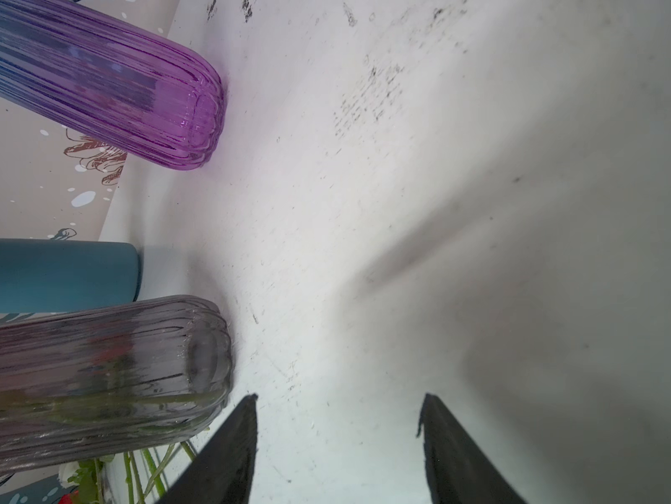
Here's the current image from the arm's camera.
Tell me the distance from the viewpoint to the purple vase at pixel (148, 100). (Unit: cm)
~23.9 centimeters
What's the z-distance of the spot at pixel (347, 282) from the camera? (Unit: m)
~0.148 meters
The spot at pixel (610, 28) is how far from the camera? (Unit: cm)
~8.3 centimeters
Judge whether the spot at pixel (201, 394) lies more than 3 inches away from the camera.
Yes
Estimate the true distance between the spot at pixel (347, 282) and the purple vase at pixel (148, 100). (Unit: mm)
~231 millimeters
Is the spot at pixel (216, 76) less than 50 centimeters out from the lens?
Yes
